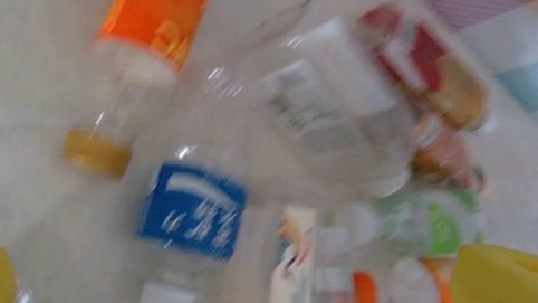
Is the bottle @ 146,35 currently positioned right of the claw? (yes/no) no
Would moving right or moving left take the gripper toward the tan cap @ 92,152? left
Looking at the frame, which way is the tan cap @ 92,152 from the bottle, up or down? down
